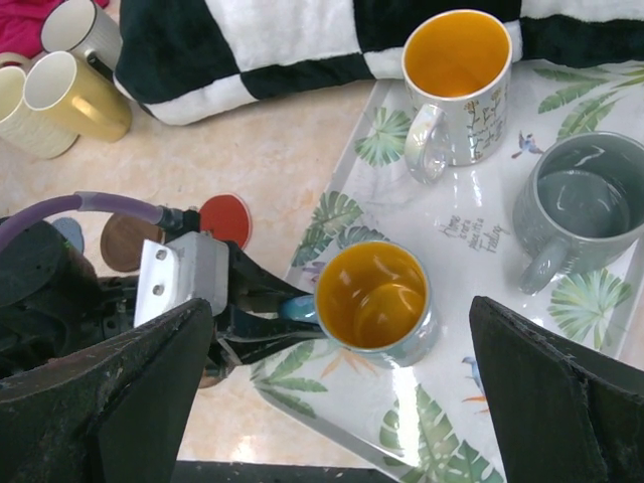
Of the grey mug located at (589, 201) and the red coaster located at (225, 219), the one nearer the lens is the grey mug.
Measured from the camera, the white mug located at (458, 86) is 429 millimeters away.
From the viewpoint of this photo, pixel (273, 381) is 447 millimeters away.
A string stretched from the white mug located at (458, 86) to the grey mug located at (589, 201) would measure 168 millimeters.
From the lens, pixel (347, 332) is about 353 millimeters away.
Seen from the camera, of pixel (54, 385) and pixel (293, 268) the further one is pixel (293, 268).
